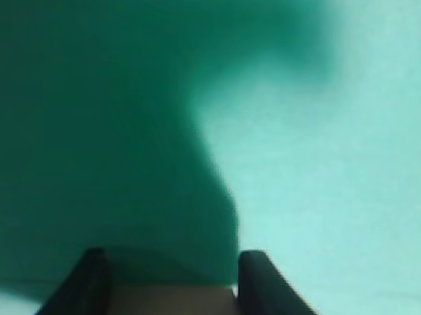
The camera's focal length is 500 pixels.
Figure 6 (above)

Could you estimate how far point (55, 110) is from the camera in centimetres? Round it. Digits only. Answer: 12
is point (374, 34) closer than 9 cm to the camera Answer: no
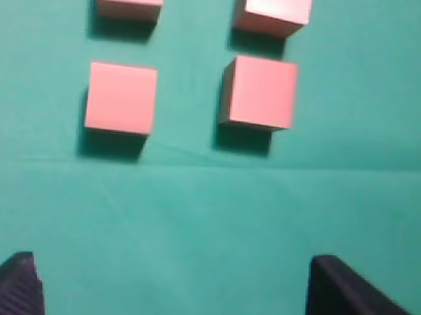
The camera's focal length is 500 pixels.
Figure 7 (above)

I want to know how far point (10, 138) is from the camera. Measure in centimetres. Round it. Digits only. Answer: 24
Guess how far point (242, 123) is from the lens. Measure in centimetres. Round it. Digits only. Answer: 25
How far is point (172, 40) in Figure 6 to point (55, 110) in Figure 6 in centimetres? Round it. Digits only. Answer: 3
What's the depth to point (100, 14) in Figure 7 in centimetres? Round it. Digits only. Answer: 25
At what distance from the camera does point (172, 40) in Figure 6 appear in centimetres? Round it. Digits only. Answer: 12
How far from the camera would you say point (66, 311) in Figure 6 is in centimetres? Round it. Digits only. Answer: 9
